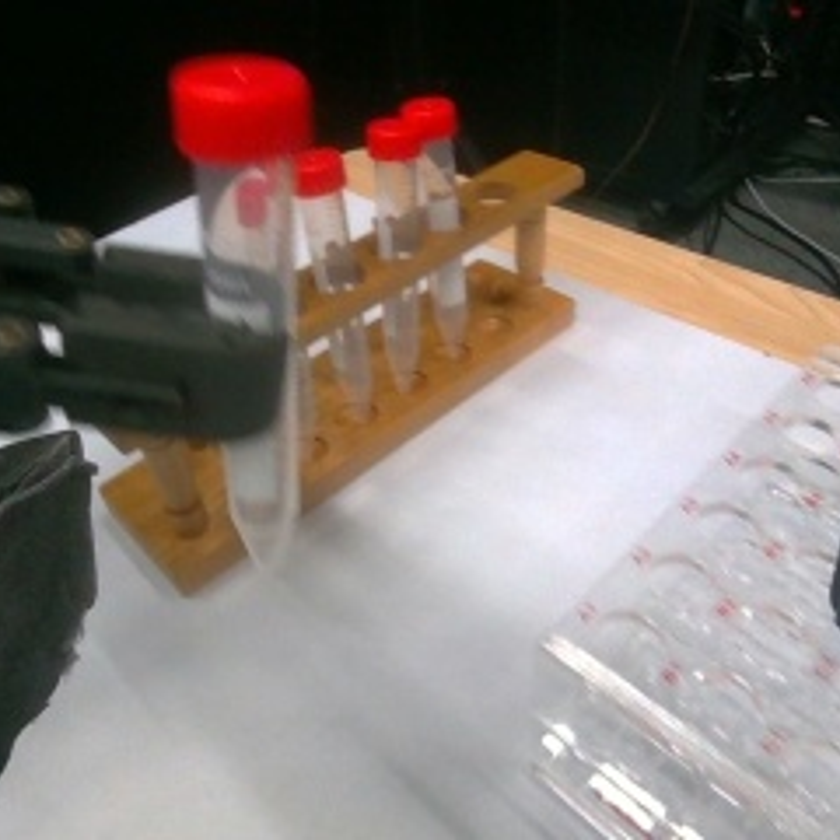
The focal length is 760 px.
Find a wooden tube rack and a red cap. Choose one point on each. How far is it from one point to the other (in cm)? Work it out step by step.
Wooden tube rack: at (180, 530), depth ≈ 29.3 cm
Red cap: at (239, 96), depth ≈ 11.3 cm
Offset in the image plane ≈ 10.7 cm
Depth offset = 29.3 − 11.3 = 18.0 cm
Distance = √(offset in the image plane² + depth offset²) = √(10.7² + 18.0²) = 20.9 cm
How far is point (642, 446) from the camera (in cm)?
33.0
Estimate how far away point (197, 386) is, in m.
0.135
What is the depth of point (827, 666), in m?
0.176
